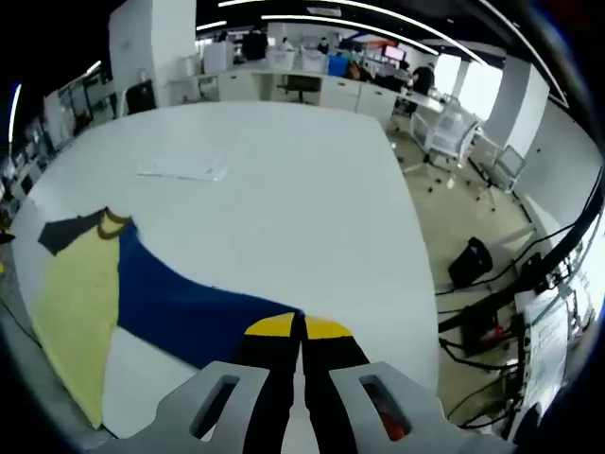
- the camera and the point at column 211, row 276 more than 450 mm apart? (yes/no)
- no
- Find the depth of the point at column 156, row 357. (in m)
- 0.182 m
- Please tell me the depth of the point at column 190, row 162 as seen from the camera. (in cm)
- 45.7 cm
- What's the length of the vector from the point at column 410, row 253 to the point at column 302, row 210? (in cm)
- 22.0 cm
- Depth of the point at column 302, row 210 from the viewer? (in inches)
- 14.7 in
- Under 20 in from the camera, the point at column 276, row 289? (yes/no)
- yes
